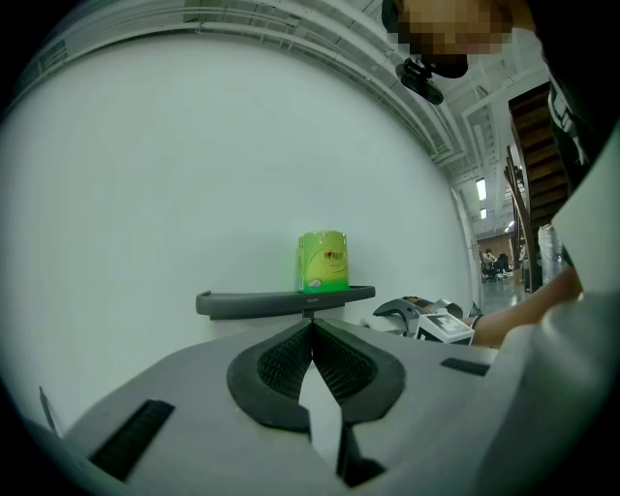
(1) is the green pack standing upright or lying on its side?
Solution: standing upright
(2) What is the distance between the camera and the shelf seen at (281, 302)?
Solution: 6.7 inches
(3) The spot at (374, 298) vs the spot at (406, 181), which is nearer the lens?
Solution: The spot at (374, 298)
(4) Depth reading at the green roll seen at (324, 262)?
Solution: 9.1 inches
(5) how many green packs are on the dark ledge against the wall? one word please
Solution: one
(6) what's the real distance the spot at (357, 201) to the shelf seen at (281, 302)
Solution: 15.0 inches
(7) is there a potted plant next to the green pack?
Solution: no, there's no potted plant there.
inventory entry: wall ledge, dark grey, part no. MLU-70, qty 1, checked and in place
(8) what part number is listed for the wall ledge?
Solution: MLU-70
